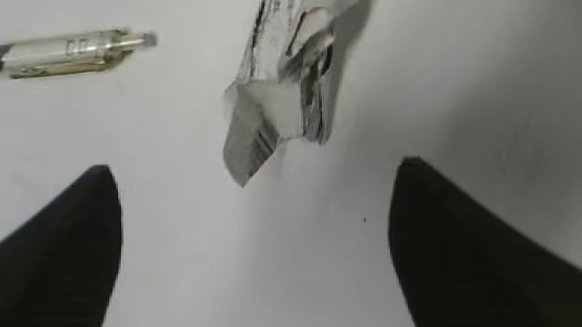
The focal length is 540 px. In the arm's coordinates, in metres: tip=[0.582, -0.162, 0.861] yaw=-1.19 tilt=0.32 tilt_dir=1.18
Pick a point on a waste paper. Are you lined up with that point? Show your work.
Waste paper: at (292, 57)
Where the gripper would land: (300, 122)
Error right in the picture ≈ -0.001 m
Error up in the picture ≈ 0.025 m
Picture right, in the arm's axes = (cos(yaw), sin(yaw)) = (cos(-1.19), sin(-1.19)) = (0.372, -0.928)
Picture up, in the arm's axes = (-sin(yaw), cos(yaw)) = (0.928, 0.372)
Move = error right × picture right + error up × picture up = -0.001 × (0.372, -0.928) + 0.025 × (0.928, 0.372) = (0.023, 0.010) m
Goal = tip + move = (0.582, -0.162) + (0.023, 0.010) = (0.605, -0.152) m
Distance to move = √(0.023² + 0.010²) = 0.025 m
Lined up (within 0.02 m)? 0.025 ≥ 0.02, so no
